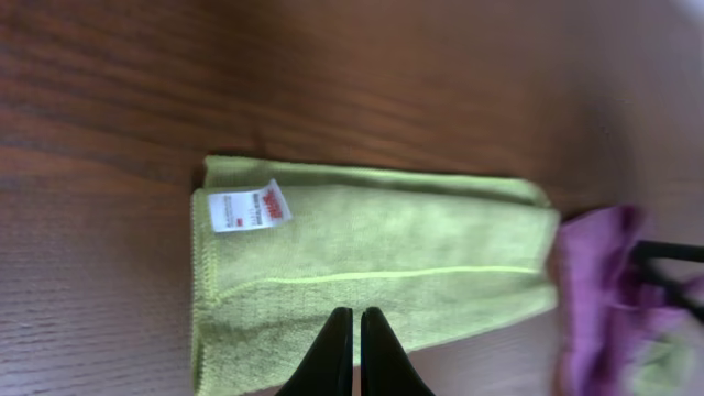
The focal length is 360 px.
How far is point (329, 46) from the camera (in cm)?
23.4
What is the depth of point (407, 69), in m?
0.27
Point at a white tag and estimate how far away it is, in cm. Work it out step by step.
Location: (245, 210)
Opposite edges: (211, 217), (285, 200)
Span in pixels = sqrt((285 - 211)^2 + (217 - 200)^2) = 76 px
Actual span ≈ 3.9 cm
Distance = focal length * actual span / span in pixels = 360 * 3.9 / 76 = 18.5 cm
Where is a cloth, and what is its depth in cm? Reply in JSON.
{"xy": [419, 245], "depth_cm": 25.3}
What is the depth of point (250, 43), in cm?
20.6
